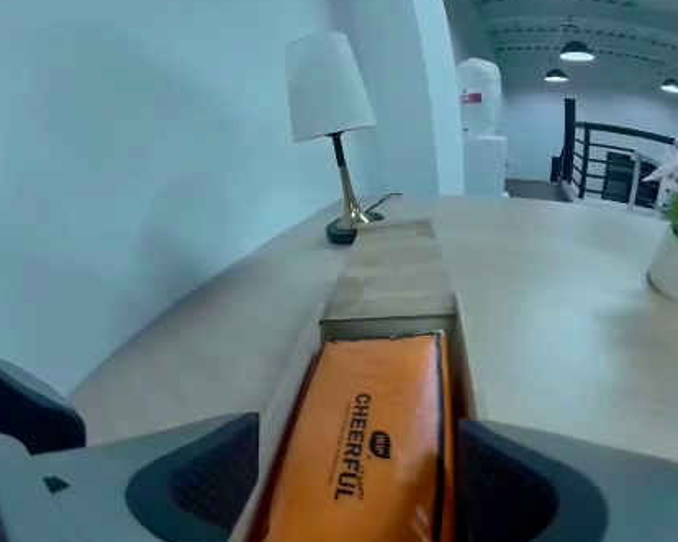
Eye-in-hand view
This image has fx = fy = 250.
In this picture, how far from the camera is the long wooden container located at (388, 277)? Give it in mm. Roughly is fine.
226 millimetres
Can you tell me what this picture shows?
A gripper's view of an orange packet marked CHEERFUL in a long wooden box on a pale table, with a lamp behind it and a bright room with a black railing in the background.
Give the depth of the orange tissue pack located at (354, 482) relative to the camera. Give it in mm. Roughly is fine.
83 millimetres
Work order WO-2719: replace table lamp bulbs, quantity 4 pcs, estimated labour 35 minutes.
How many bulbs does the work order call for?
The work order calls for 4 pcs.
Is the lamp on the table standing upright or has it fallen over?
The lamp is standing upright.
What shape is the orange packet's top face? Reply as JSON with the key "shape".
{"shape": "rectangular"}
